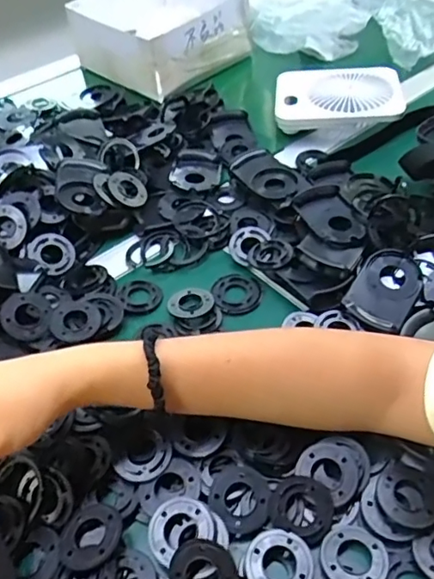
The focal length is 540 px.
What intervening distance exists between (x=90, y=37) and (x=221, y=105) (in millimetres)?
227

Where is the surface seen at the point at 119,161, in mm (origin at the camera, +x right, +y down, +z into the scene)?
(-115, -153, 656)

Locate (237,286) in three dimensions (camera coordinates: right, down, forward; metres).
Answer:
(0.021, -0.002, 0.534)

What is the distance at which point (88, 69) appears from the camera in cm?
88.9

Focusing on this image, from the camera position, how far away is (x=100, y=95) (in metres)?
0.824

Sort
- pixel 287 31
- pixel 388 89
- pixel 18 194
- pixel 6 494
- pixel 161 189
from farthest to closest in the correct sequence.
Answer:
pixel 287 31, pixel 388 89, pixel 161 189, pixel 18 194, pixel 6 494

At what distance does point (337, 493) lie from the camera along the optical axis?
379 millimetres

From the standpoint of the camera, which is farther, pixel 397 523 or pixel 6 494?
pixel 6 494

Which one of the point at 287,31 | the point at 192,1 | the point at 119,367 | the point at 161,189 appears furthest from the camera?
the point at 192,1

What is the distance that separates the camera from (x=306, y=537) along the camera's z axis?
367 millimetres

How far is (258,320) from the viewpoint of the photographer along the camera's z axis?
510mm

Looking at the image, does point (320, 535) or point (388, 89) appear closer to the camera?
point (320, 535)

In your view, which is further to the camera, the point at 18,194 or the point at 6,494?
the point at 18,194

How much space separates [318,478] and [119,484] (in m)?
0.147

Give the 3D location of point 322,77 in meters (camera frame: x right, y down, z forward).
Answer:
(0.146, -0.291, 0.747)

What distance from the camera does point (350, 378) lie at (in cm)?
37.5

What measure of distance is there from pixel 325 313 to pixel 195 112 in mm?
383

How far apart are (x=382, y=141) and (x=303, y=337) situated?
0.412 metres

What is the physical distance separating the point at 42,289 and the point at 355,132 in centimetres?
42.7

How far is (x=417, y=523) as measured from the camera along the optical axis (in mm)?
357

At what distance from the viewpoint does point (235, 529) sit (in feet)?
1.222

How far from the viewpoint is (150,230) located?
58.8cm

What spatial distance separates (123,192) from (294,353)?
1.054 feet
